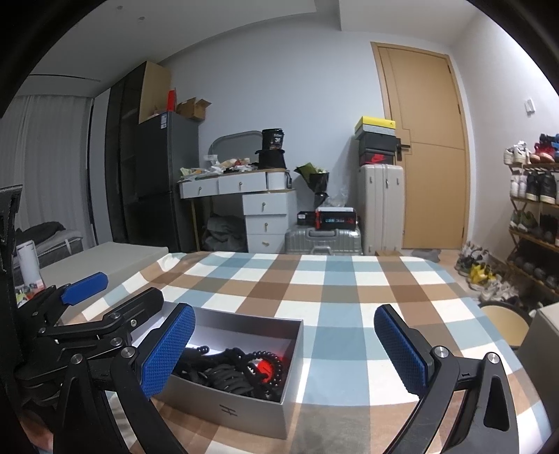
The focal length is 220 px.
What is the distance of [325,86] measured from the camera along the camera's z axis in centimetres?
158.1

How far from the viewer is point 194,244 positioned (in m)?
1.973

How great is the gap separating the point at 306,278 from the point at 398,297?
0.597ft

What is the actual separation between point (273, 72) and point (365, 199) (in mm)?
1561

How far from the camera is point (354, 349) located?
225 mm

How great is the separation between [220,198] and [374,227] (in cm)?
148.9

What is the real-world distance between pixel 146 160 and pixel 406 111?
8.200 feet

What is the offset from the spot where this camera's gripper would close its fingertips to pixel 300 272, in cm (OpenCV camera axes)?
(3.1, 2.7, 32.4)

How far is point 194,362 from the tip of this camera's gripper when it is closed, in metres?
0.120

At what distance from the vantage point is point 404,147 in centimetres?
159.4

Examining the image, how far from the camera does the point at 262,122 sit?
180.4 centimetres

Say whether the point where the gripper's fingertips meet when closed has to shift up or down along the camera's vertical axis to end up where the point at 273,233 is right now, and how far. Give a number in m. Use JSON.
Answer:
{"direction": "up", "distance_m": 0.103}

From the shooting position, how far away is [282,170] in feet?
5.011

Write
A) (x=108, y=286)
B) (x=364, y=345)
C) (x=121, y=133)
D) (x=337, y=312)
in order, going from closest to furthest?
(x=364, y=345) → (x=337, y=312) → (x=108, y=286) → (x=121, y=133)

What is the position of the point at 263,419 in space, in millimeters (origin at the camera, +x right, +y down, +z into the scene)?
(-16, 122, 111)

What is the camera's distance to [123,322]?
3.60 inches

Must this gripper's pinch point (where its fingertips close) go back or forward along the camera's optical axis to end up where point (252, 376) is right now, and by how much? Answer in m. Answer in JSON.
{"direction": "forward", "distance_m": 0.037}

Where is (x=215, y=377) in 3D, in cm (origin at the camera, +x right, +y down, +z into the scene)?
(-5.8, 11.1, 14.6)

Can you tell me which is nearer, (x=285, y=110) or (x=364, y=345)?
(x=364, y=345)

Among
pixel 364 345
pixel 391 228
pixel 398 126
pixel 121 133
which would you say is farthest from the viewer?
pixel 121 133

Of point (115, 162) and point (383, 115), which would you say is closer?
point (383, 115)

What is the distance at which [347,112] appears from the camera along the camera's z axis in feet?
5.307

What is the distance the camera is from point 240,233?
1.851 m

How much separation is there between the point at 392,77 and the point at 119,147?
9.796 feet

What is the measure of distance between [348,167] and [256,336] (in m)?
1.829

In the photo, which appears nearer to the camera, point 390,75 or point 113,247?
point 113,247

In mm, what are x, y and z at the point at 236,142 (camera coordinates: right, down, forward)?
(-473, -956, 1863)
